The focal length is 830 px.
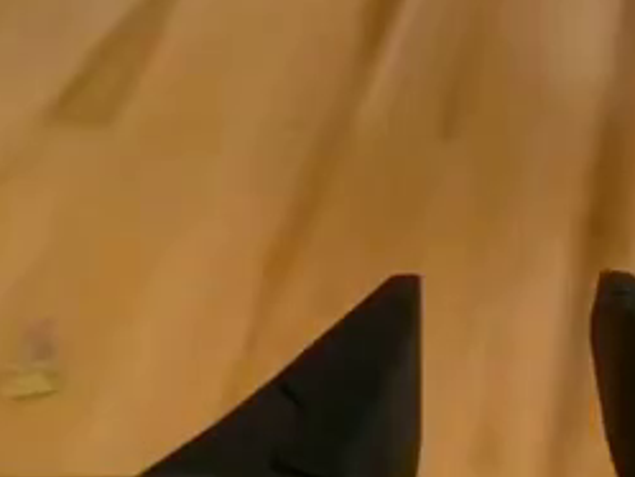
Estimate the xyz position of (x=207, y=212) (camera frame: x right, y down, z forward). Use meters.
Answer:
(-0.037, -0.009, 0.298)

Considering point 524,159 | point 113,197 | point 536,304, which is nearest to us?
point 536,304

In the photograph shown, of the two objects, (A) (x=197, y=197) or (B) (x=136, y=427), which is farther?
(A) (x=197, y=197)

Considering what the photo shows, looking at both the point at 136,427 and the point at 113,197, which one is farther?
the point at 113,197

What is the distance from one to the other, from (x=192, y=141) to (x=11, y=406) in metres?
0.108

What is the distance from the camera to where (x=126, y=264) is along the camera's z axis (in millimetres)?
293

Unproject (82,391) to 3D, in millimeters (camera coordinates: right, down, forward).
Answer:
(-70, 46, 271)

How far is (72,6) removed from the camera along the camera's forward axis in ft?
1.231

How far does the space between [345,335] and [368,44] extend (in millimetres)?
257

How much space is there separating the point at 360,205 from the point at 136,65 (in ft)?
0.400

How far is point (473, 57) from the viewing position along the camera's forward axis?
1.025 feet

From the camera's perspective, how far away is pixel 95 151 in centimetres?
32.4

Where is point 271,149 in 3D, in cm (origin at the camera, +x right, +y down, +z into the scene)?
(-1.6, -3.3, 30.8)

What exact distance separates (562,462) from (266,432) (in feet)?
0.590

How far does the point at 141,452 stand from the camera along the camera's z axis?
0.838 feet

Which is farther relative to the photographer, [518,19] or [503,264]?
[518,19]

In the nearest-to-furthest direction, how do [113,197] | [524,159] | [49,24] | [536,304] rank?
1. [536,304]
2. [524,159]
3. [113,197]
4. [49,24]

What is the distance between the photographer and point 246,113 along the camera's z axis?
32.0cm

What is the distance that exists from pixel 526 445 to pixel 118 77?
0.215 meters

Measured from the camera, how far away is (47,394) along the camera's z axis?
0.895 ft

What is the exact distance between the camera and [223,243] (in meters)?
0.289

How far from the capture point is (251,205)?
0.970 feet

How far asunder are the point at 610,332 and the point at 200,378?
18.5 cm
